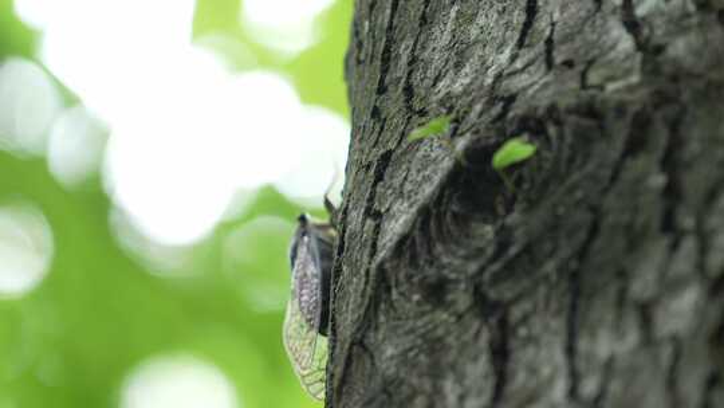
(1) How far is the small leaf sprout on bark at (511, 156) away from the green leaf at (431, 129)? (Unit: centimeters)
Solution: 3.9 centimetres
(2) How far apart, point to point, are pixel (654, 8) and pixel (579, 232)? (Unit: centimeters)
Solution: 8.2 centimetres
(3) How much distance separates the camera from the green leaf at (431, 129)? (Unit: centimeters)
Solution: 41.9 centimetres
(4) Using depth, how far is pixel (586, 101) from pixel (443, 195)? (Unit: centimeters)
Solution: 5.3 centimetres
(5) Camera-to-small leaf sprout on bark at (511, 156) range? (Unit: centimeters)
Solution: 38.8 centimetres
